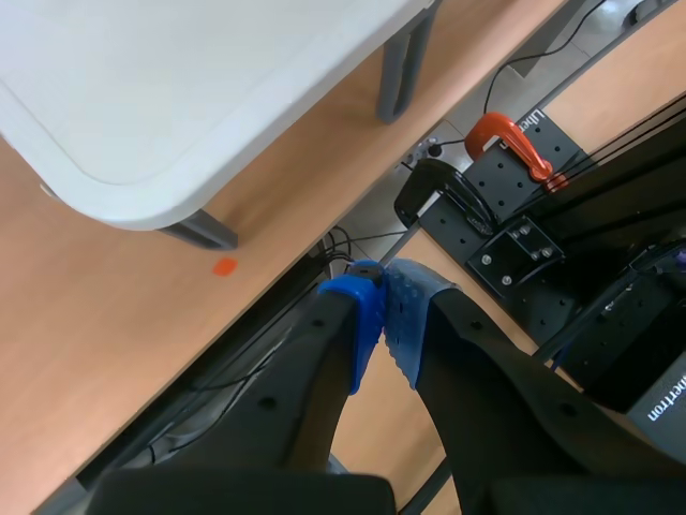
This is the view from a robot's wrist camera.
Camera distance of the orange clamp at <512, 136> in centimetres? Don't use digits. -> Forty-five centimetres
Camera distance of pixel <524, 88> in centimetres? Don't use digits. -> One hundred twenty-one centimetres
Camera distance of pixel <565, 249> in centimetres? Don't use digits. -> Thirty-nine centimetres
